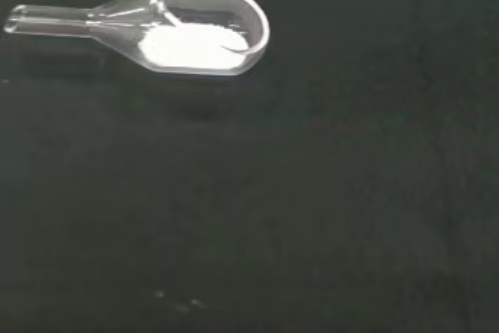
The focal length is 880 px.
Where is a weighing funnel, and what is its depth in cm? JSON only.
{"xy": [177, 28], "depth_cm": 36.5}
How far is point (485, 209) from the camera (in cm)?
34.1
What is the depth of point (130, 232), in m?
0.330
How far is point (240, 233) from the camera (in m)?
0.331
